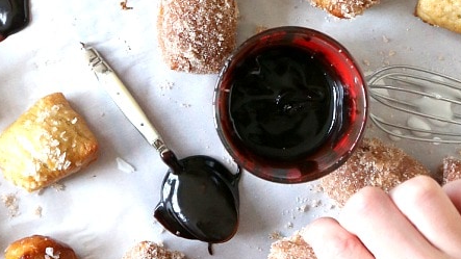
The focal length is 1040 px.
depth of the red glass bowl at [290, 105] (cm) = 46.3
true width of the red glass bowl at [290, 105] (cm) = 6.9
